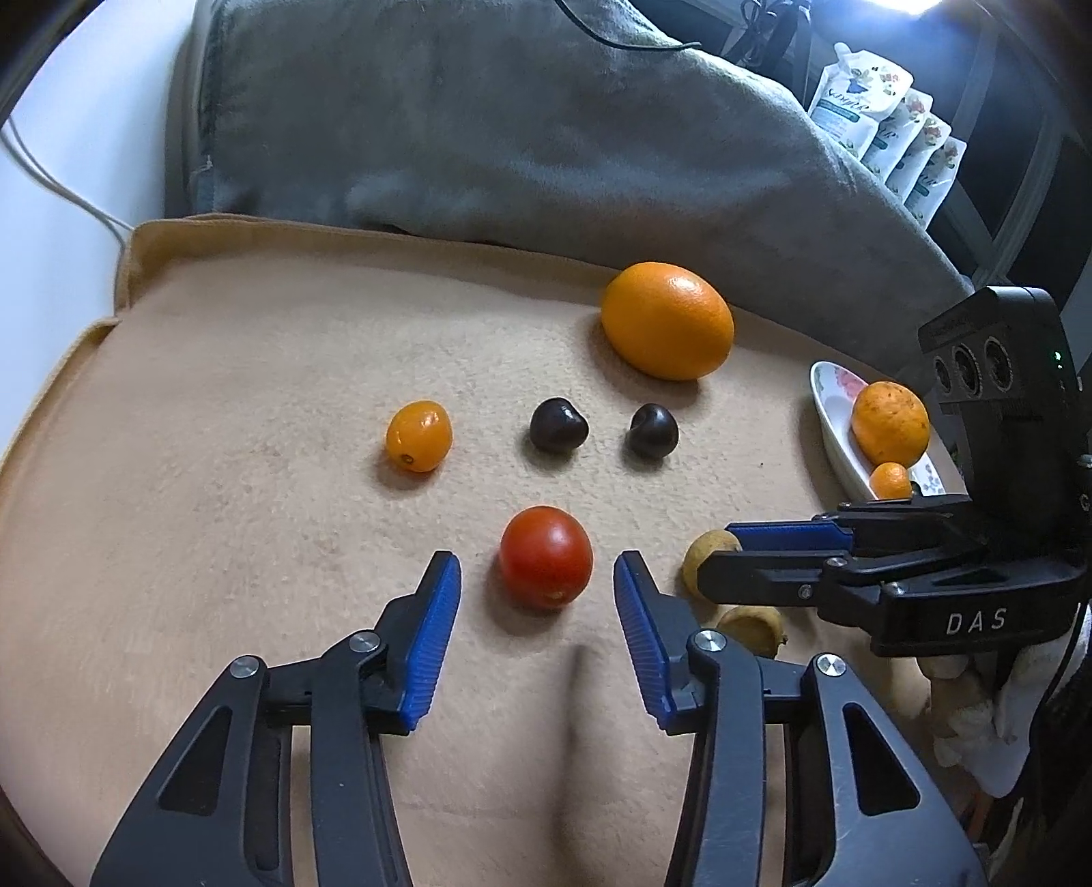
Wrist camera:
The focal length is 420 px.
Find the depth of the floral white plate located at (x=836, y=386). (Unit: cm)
27 centimetres or so.
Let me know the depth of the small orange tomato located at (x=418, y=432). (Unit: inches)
It's about 6 inches away.
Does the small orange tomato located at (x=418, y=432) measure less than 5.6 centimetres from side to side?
yes
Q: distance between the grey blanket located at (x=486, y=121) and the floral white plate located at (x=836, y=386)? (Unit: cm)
Estimated: 31 centimetres.
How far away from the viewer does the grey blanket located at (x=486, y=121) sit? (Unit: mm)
The grey blanket located at (x=486, y=121) sits about 178 millimetres away.
